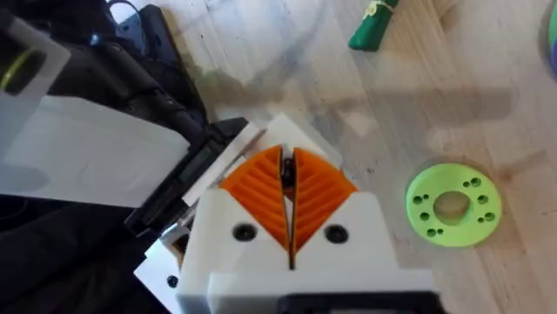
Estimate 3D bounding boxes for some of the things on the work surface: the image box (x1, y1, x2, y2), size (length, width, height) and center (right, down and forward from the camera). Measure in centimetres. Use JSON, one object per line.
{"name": "lime green ring", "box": [406, 164, 502, 247], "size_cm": [8.8, 8.7, 1.9], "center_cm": [18.2, 4.9, 33.6]}

